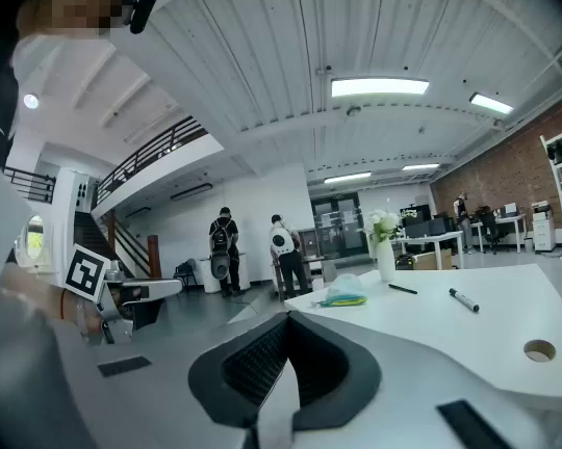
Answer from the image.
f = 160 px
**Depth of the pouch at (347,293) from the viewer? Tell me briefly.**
Around 0.47 m.

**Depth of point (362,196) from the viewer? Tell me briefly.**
Around 4.85 m.

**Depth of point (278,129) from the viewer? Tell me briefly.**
Around 2.25 m.

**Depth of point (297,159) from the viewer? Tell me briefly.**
Around 3.43 m.

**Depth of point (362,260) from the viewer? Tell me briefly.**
Around 4.69 m.

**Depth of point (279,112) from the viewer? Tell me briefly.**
Around 2.10 m.

